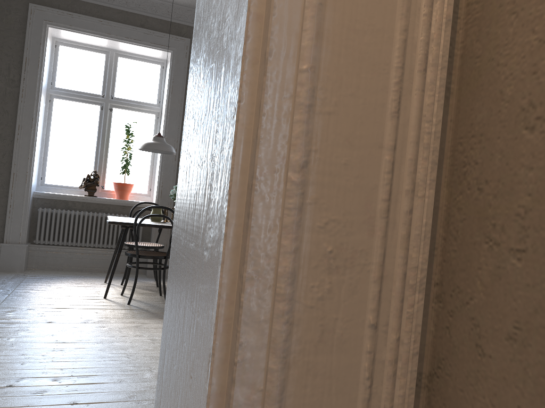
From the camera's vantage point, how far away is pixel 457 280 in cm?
51

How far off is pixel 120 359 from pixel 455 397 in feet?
8.98

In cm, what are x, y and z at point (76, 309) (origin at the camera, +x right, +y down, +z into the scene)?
(-179, 88, 391)

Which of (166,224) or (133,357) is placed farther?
(166,224)

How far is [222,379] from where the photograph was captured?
1.46ft

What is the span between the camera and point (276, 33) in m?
0.43

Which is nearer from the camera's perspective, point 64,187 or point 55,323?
point 55,323

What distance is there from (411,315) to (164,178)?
557 centimetres

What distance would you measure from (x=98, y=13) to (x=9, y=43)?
1.01 m

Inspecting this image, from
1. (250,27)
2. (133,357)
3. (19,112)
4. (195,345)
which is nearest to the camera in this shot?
(250,27)

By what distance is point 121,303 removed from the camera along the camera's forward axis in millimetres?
4274

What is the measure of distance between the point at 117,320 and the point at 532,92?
12.3 ft

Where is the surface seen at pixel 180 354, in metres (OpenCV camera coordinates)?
(-0.14, 0.19, 0.60)

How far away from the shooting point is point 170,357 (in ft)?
2.21

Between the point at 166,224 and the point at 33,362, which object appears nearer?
the point at 33,362

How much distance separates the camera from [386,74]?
0.47 m

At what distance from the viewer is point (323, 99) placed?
45 centimetres

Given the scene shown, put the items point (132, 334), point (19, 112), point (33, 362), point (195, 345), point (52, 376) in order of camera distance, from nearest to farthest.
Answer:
point (195, 345)
point (52, 376)
point (33, 362)
point (132, 334)
point (19, 112)

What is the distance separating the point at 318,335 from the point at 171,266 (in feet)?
1.22

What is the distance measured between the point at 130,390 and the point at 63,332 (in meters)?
1.11

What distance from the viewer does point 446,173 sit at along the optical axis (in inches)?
21.3

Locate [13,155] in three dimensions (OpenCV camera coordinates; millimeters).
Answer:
(-3071, -529, 5173)

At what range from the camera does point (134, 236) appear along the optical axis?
425cm
